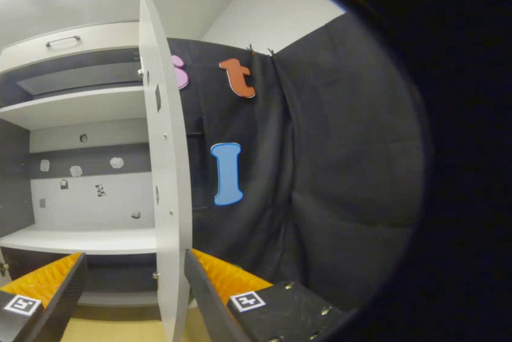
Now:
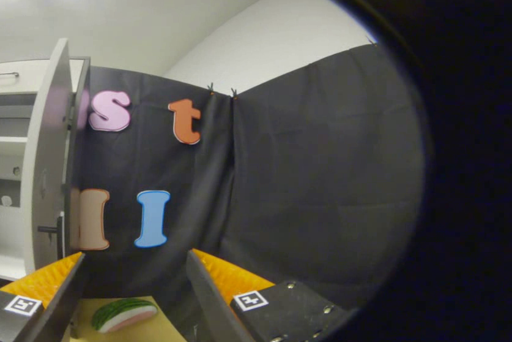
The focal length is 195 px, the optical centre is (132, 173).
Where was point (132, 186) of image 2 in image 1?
[204, 141]
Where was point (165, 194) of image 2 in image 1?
[236, 146]
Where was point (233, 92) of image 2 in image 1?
[271, 52]
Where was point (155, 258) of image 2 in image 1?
[234, 217]
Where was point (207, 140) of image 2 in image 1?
[261, 93]
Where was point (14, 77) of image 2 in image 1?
[76, 40]
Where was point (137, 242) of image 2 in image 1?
[216, 200]
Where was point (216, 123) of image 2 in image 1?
[265, 79]
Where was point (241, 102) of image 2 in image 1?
[281, 60]
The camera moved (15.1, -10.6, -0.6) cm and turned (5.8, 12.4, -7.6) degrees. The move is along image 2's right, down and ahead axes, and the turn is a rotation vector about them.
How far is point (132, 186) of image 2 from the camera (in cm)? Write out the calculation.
Same point in image 1: (204, 141)
Lens distortion: too large to triangulate
Depth by eye ≈ 88.2 cm
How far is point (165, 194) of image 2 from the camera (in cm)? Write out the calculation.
Same point in image 1: (236, 146)
Lens distortion: too large to triangulate
Depth by eye ≈ 91.8 cm
